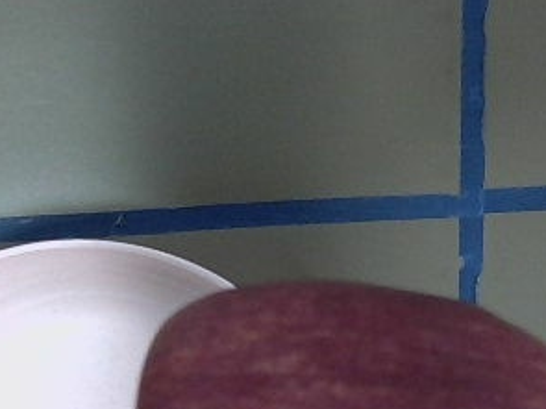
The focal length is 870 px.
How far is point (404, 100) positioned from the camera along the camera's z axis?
34.2 centimetres

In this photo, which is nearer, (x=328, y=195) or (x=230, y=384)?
(x=230, y=384)

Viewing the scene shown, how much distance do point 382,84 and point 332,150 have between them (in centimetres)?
3.2

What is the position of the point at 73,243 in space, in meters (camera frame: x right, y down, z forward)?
(-0.073, 0.014, 0.319)

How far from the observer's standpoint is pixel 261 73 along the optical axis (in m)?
0.339

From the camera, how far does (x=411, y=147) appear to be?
0.344m

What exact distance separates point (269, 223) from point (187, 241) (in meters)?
0.034

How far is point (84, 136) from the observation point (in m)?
0.341

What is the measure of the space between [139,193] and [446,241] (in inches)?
4.91

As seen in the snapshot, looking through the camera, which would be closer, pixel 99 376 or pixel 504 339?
pixel 504 339

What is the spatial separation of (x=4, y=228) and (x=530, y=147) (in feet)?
0.692

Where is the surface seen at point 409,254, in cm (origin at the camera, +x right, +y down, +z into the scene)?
(5.6, 2.0, 35.1)

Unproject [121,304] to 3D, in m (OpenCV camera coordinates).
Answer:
(-0.060, 0.040, 0.342)

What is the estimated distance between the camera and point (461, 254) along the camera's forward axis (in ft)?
1.154

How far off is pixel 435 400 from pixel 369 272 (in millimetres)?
231

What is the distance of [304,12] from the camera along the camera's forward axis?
1.100 ft

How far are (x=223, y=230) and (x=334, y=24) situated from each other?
0.296ft

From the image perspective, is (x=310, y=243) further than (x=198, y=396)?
Yes

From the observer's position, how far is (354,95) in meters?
0.341

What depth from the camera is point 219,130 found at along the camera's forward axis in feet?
1.121

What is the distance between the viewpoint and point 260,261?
0.350m
